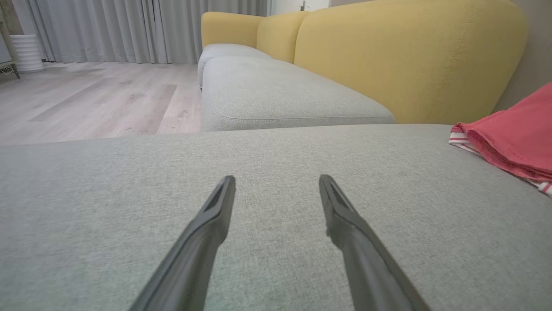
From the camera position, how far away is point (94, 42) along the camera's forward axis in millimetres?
2656

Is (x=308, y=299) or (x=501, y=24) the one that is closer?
(x=308, y=299)

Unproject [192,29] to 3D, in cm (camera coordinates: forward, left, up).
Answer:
(290.5, 116.8, 189.4)

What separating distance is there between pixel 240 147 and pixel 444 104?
628mm

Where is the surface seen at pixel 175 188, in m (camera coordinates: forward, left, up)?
(0.178, 0.085, -0.020)

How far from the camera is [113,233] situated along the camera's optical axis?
0.136 meters

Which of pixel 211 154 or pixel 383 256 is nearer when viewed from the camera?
pixel 383 256

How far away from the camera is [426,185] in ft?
0.684

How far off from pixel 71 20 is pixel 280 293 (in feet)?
12.967

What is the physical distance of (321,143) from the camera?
0.283 metres

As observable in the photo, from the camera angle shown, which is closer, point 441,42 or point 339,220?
point 339,220

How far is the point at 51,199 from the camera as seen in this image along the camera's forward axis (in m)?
0.157

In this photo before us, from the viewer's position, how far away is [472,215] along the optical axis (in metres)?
0.179

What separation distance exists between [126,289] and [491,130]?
0.420 m

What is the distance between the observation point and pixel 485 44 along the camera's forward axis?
1.654 ft

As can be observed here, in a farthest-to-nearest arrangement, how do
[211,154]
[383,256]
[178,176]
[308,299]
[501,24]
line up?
[501,24] → [211,154] → [178,176] → [308,299] → [383,256]

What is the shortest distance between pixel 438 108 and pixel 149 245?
2.434ft

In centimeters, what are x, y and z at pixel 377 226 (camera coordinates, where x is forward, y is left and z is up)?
(15.8, -7.7, -4.7)

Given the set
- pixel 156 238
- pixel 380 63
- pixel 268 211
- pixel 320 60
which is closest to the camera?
pixel 156 238

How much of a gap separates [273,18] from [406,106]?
169.7cm

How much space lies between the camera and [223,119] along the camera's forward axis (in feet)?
1.605

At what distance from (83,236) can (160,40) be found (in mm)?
3565

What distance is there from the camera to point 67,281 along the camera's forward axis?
0.352 ft
